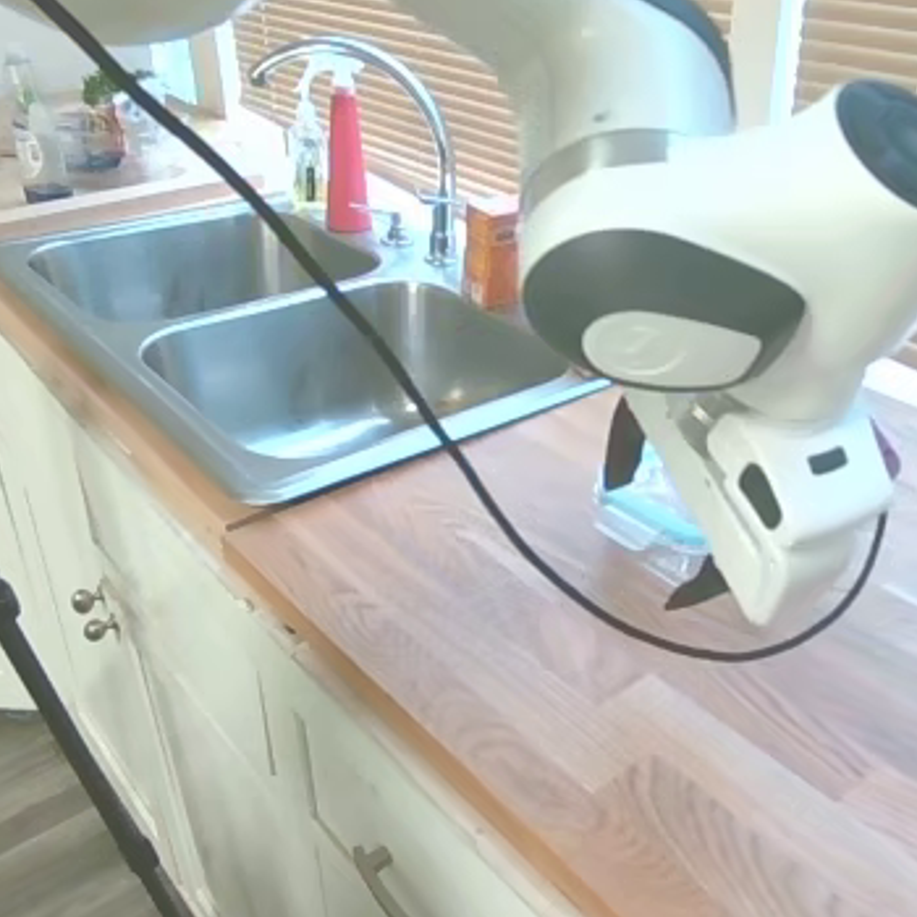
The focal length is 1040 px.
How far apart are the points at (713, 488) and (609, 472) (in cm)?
13.4
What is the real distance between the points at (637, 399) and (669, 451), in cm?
3.8
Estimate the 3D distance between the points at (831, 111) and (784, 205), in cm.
3.8
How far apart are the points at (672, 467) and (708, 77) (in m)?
0.22
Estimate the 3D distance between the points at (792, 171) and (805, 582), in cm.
21.2
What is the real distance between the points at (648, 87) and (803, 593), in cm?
25.1
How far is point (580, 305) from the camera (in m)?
0.39
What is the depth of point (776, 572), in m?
0.50
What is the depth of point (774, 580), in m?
0.50
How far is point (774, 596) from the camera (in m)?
0.51
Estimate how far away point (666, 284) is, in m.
0.38
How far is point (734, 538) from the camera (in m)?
0.54
